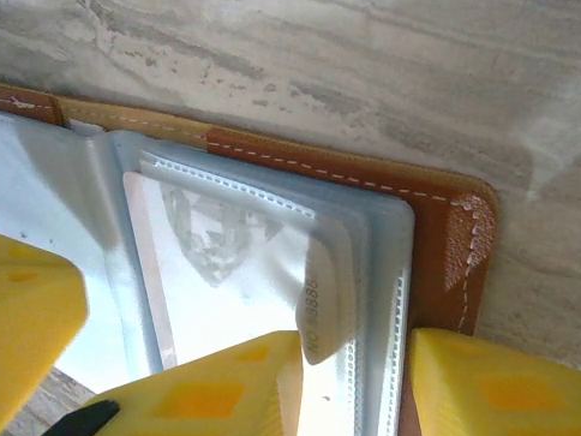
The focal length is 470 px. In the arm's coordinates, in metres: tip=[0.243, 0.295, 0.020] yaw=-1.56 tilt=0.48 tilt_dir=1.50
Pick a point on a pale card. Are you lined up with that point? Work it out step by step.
Pale card: pixel (228, 268)
Going straight down, the gripper lands at: (361, 349)
Error right in the image ≈ -0.030 m
Error up in the image ≈ 0.012 m
Image right, in the arm's axes = (cos(yaw), sin(yaw)) = (cos(-1.56), sin(-1.56)) = (0.011, -1.000)
Image up, in the arm's axes = (-sin(yaw), cos(yaw)) = (1.000, 0.011)
Move = error right × image right + error up × image up = -0.030 × (0.011, -1.000) + 0.012 × (1.000, 0.011) = (0.012, 0.030) m
New position = tip + move = (0.243, 0.295) + (0.012, 0.030) = (0.255, 0.325) m
Length of the move = √(0.012² + 0.030²) = 0.032 m
Lined up (within 0.02 m)? 0.032 ≥ 0.02, so no
